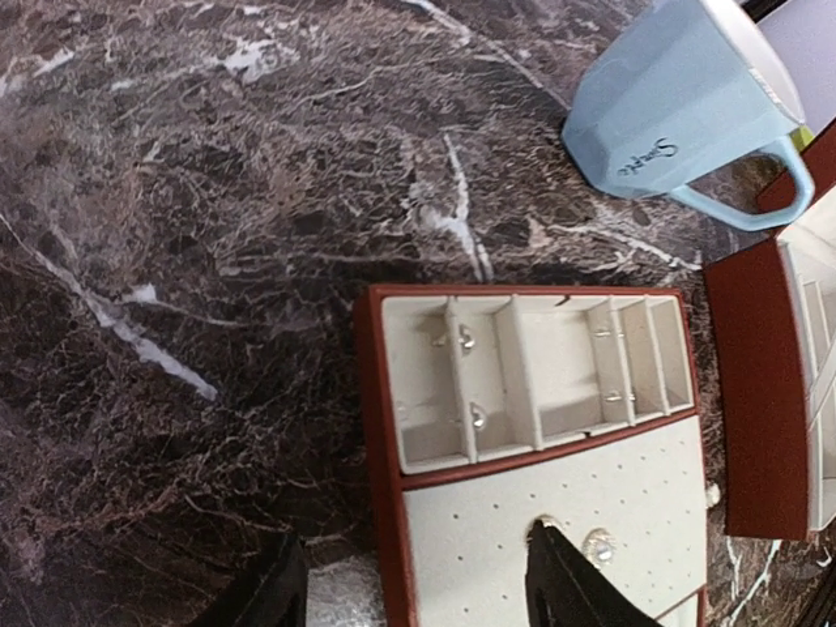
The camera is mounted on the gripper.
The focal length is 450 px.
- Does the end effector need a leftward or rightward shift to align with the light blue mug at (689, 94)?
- right
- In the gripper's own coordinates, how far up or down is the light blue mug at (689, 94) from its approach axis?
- up 4.3 in
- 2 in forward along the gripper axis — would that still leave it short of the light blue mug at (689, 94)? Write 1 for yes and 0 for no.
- 1
